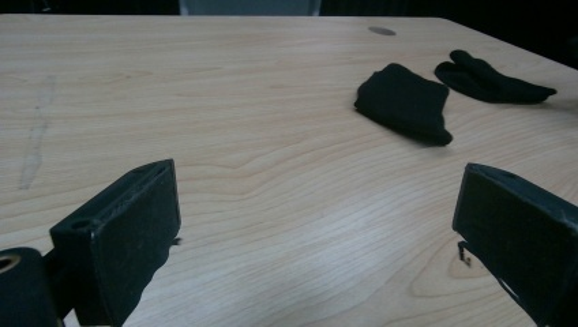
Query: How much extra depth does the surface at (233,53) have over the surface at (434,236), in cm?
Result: 18.5
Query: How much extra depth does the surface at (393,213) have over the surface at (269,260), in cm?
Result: 3.6
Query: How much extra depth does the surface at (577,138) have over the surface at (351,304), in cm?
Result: 15.8
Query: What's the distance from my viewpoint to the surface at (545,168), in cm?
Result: 25.0
